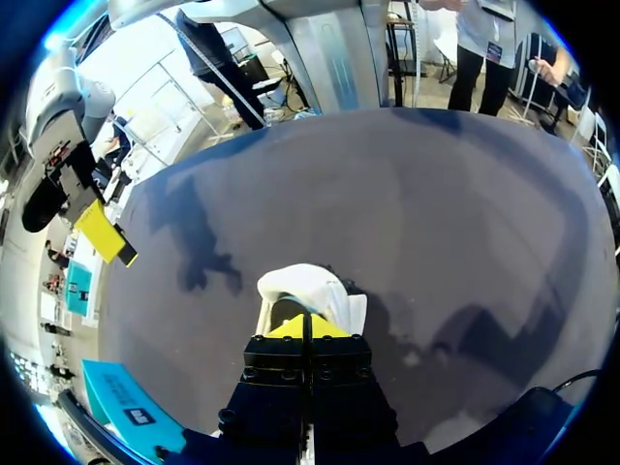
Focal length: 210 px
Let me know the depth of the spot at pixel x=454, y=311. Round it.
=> Estimated at 0.18 meters.
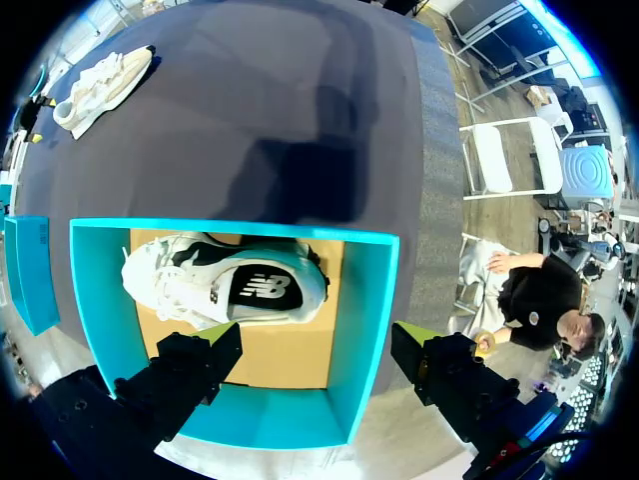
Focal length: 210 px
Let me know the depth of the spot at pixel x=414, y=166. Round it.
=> Estimated at 0.32 meters.
